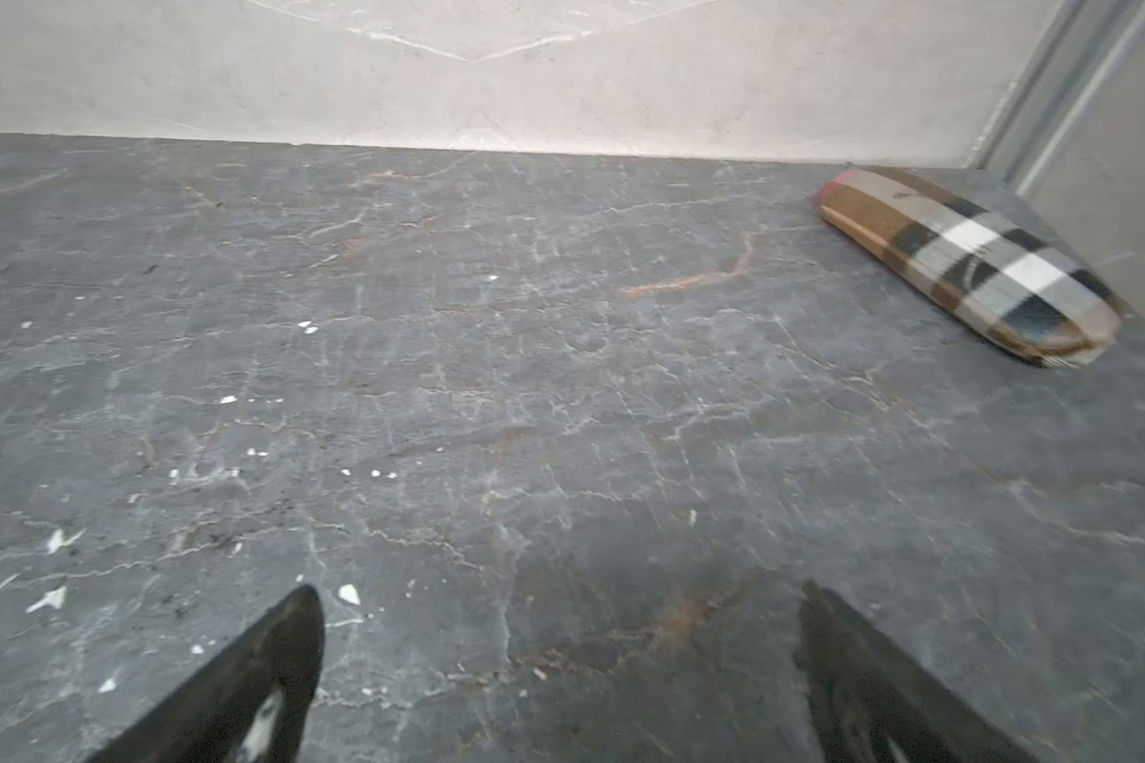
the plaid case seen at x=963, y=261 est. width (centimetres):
5.8
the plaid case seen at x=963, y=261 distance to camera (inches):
10.2
